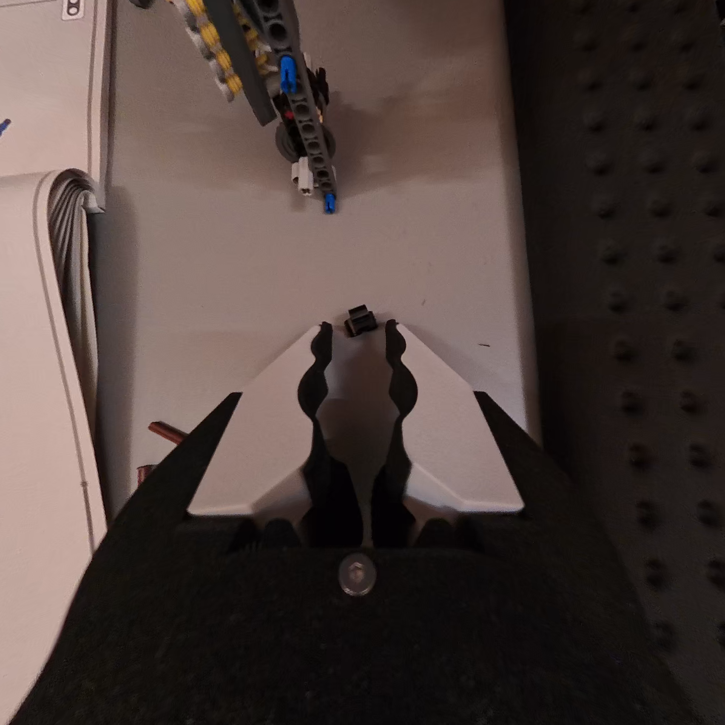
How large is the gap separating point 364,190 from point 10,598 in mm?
260

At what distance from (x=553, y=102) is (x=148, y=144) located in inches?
8.48

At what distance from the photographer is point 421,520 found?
0.241ft

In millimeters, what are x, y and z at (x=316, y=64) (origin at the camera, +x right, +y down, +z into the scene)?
(-27, -173, 176)

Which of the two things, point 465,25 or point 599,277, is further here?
point 465,25

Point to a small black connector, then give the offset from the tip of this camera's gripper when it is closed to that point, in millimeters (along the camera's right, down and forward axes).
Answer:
(359, 321), offset (-1, -6, -5)

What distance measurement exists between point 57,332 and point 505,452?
0.619 ft

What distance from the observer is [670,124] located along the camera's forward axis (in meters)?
0.141

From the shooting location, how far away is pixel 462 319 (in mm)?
154

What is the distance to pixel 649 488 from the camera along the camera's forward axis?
0.121 meters

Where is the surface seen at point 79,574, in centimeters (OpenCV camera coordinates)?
(-13.0, 9.7, 14.0)

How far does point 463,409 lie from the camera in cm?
8.9

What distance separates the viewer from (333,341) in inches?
6.09

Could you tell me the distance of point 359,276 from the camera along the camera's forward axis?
159 mm

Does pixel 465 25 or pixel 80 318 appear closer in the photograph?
pixel 80 318

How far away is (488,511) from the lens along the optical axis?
0.063 meters

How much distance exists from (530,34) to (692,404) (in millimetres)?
195

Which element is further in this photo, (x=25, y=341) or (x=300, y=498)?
(x=25, y=341)
